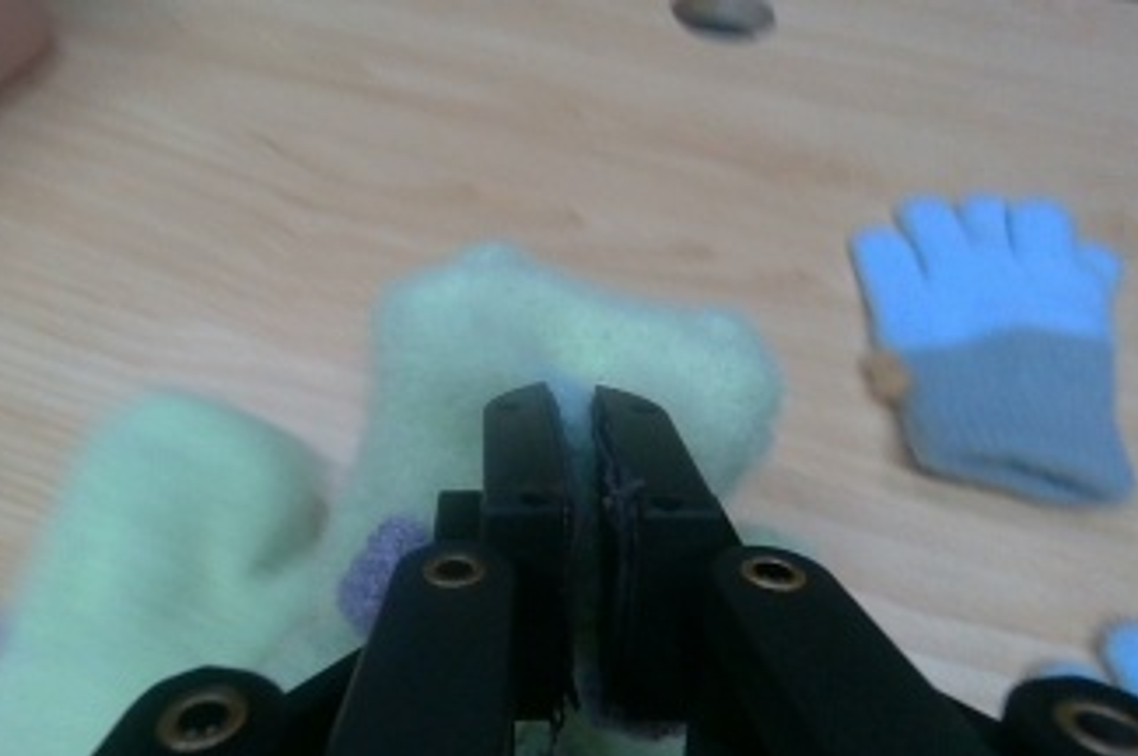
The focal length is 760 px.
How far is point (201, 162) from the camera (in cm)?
29.6
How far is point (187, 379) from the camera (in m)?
0.24
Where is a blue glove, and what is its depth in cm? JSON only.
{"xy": [992, 288], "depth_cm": 24.7}
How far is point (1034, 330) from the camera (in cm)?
23.4
